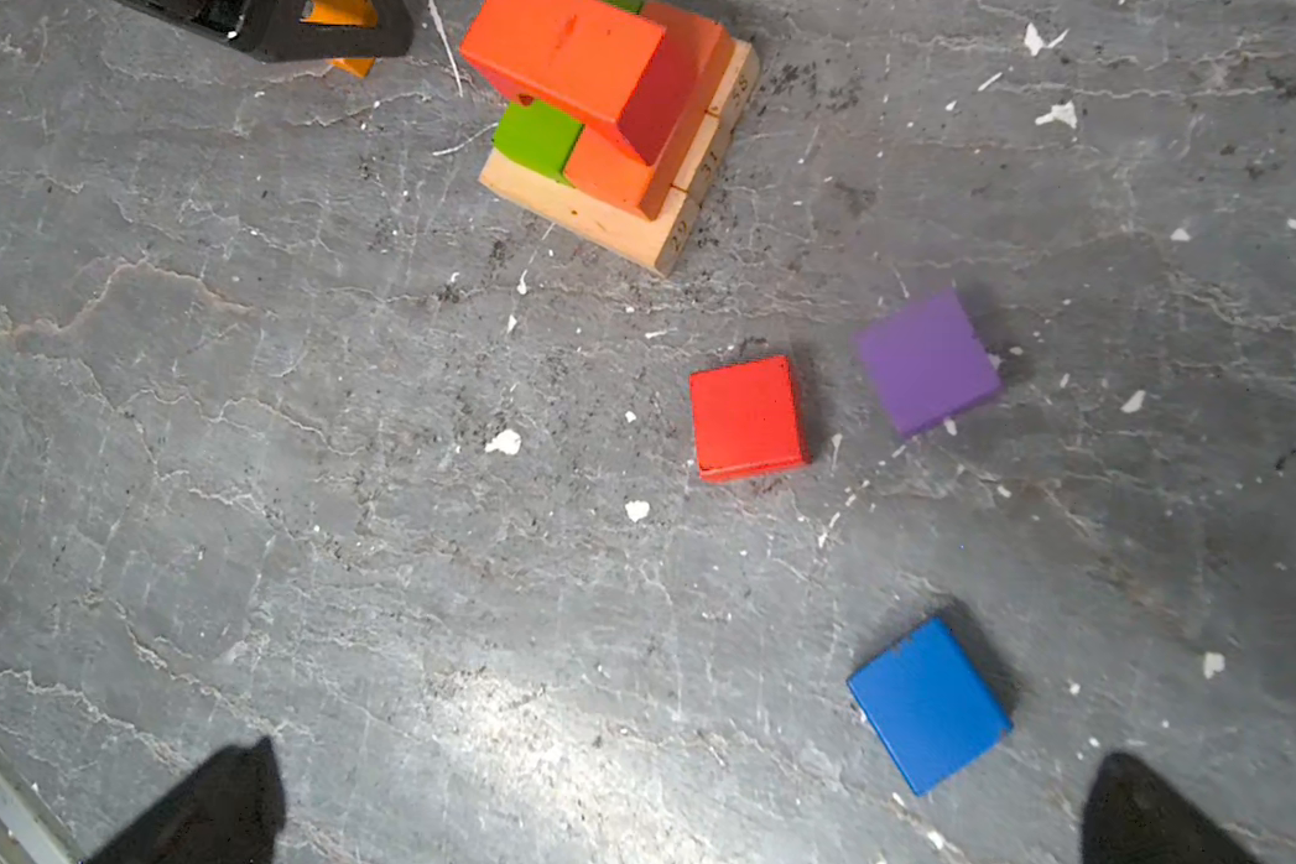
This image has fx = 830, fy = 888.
Assuming x increases rightward, does the blue cube at x=922, y=696 have a smaller x-coordinate than the image's centre pixel? no
Reading the photo right to left like a line of Arabic text, do you come to the purple cube at x=931, y=365 before or after the photo's centre? before
